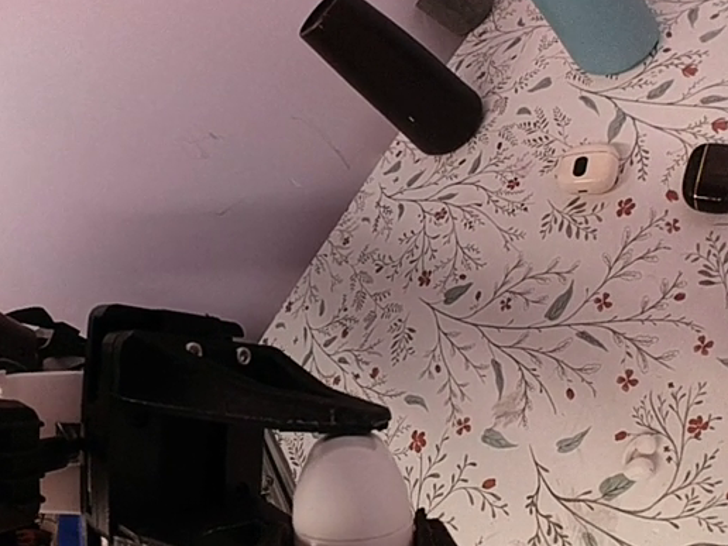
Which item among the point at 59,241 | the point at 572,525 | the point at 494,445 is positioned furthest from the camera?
the point at 59,241

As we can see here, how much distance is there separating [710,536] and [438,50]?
2.386 feet

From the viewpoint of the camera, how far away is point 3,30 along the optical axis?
1.483ft

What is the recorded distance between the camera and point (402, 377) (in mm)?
428

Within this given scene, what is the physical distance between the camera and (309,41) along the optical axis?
1.486 feet

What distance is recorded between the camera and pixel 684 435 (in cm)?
22.4

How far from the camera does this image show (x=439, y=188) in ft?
1.72

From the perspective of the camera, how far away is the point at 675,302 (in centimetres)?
26.7

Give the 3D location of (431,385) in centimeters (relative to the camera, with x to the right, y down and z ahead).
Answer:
(5.7, 9.5, 39.9)

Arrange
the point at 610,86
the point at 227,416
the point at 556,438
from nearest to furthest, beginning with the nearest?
the point at 227,416
the point at 556,438
the point at 610,86

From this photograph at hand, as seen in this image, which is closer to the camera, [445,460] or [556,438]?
[556,438]

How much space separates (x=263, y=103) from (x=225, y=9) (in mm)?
149

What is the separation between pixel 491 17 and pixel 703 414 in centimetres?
61.0

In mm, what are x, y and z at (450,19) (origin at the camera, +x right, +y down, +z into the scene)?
(132, -383, 651)

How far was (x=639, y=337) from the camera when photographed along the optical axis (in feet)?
0.91

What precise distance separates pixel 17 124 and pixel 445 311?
58.5 cm

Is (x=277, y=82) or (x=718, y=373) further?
(x=277, y=82)

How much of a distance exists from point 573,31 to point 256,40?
0.43 m

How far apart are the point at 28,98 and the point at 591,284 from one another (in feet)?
2.21

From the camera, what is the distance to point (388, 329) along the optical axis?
47.6 centimetres

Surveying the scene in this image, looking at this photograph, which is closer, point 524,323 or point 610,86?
point 524,323

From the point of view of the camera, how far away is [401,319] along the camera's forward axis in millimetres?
470

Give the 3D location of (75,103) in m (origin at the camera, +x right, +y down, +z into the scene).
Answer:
(-0.378, -0.229, 0.532)
